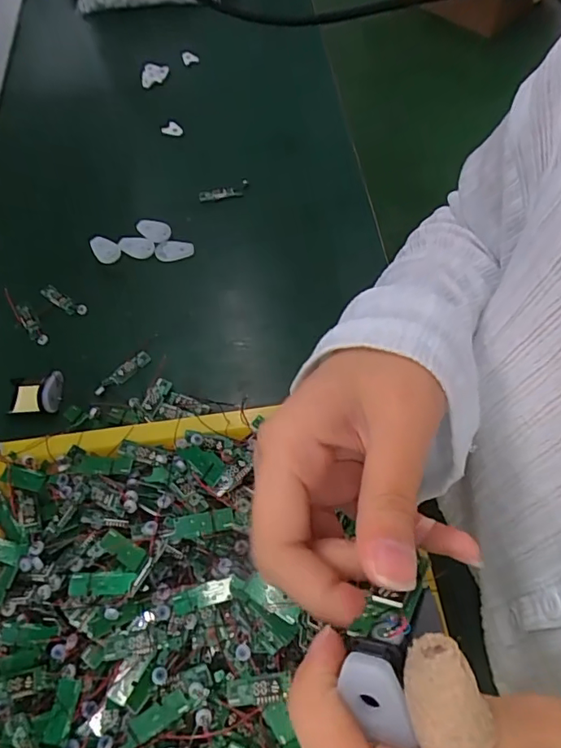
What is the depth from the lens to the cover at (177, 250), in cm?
47.6
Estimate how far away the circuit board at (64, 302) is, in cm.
45.5
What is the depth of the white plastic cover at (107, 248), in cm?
48.0
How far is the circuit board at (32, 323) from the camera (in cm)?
44.3
